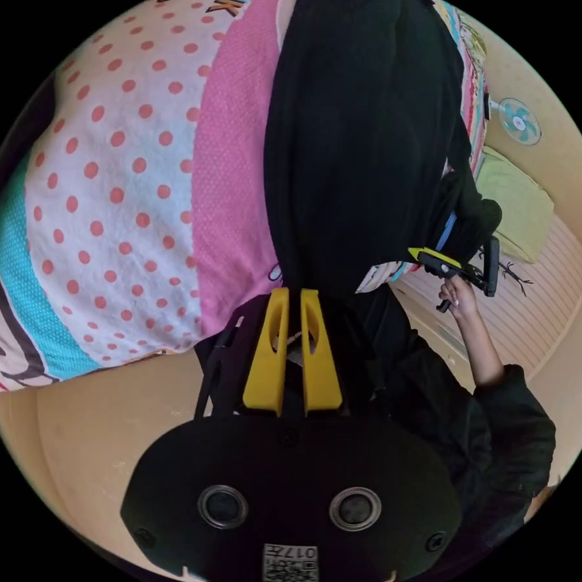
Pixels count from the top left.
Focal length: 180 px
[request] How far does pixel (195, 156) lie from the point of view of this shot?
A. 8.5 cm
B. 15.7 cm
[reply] A
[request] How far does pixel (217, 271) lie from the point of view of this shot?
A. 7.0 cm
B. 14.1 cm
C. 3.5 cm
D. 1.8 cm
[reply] B
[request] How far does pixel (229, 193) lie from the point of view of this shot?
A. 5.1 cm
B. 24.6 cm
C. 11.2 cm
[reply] C
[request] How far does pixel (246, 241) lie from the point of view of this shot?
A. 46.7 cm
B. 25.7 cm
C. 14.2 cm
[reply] C
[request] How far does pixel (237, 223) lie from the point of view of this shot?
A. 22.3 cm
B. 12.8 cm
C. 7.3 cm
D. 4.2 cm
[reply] B
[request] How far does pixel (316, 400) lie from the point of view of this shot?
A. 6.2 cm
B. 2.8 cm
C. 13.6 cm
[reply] A
